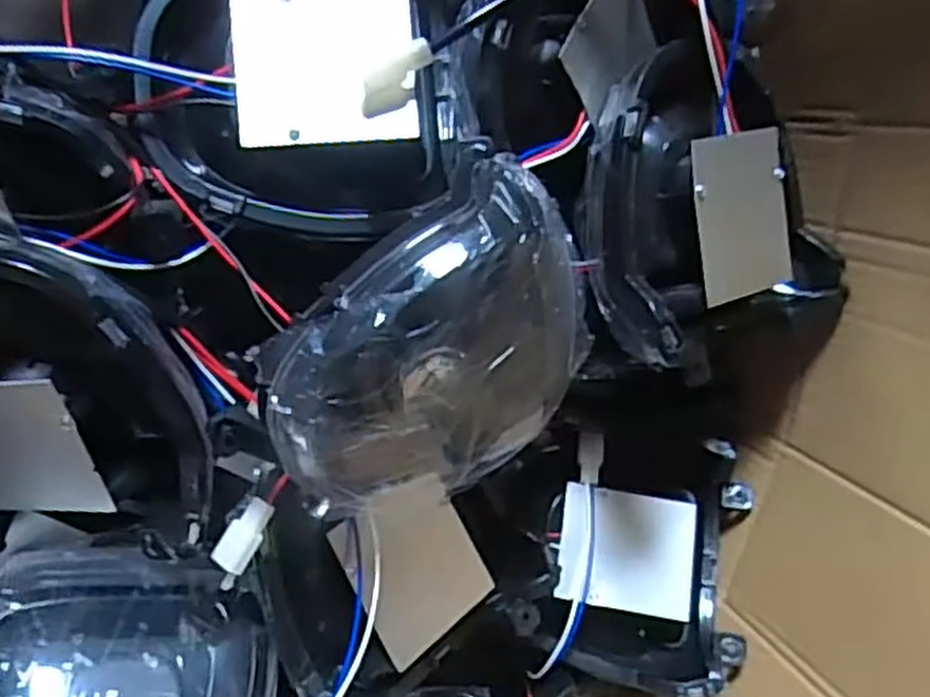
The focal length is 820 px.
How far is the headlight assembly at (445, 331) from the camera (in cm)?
31.4
